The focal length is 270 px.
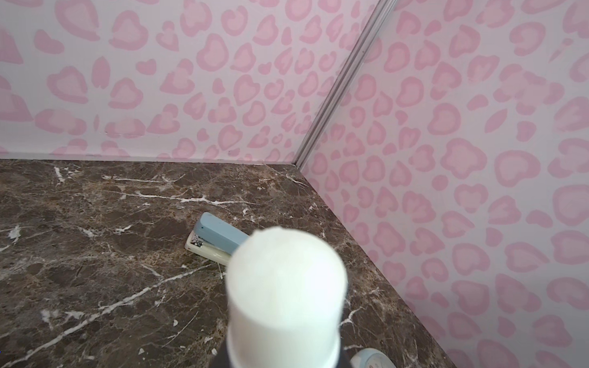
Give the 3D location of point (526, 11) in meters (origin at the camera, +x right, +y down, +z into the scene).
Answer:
(0.454, -0.317, 0.558)

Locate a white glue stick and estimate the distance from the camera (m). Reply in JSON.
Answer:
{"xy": [285, 297], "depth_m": 0.047}

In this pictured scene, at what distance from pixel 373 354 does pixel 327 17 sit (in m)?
0.684

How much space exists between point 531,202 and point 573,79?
0.721 feet

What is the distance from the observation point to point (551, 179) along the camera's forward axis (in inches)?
21.35

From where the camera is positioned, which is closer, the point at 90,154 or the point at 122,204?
the point at 122,204

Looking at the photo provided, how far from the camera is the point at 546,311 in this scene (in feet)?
1.807

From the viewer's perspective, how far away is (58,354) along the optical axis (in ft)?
0.953

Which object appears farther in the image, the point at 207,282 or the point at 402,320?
the point at 402,320

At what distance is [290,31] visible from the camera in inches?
25.02

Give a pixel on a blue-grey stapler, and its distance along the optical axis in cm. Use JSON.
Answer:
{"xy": [215, 236], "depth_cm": 45.4}

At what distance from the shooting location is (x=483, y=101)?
0.608m

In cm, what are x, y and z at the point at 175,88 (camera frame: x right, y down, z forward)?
(-25.4, -18.9, 55.9)

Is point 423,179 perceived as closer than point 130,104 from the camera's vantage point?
No

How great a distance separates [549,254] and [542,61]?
13.60 inches

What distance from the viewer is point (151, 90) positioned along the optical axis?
20.98 inches

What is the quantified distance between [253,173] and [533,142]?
61.7cm

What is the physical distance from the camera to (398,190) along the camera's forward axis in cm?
74.0

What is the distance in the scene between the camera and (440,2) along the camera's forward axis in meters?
0.655
